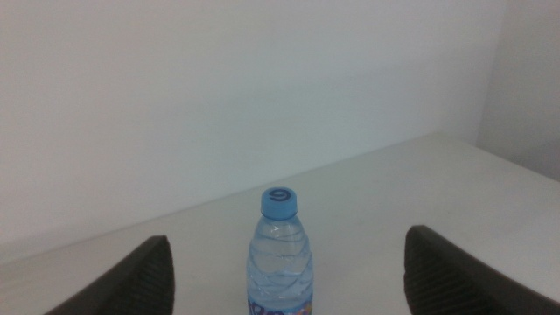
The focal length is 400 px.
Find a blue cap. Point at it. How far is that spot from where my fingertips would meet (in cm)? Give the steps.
Where the fingertips would meet: at (293, 260), depth: about 11.9 cm
Blue cap: at (278, 200), depth: about 33.6 cm
Ahead = object depth - fingertip depth = 33.6 - 11.9 = 21.7 cm
Right of the fingertips: about -0.5 cm
Down from the fingertips: about 0.6 cm
Distance = sqrt(ahead^2 + right^2 + down^2) = sqrt(21.7^2 + (-0.5)^2 + 0.6^2) = 21.7 cm
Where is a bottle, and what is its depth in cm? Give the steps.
Position in the image: (278, 258)
Opposite edges: (248, 251), (310, 251)
Apparent size = 310 - 248 = 62 px
Actual size: about 5.8 cm
Distance from the camera = focal length * actual size / apparent size = 400 * 5.8 / 62 = 37.4 cm
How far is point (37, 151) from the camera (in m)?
0.495
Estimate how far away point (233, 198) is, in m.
0.662
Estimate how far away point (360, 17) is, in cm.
65.4
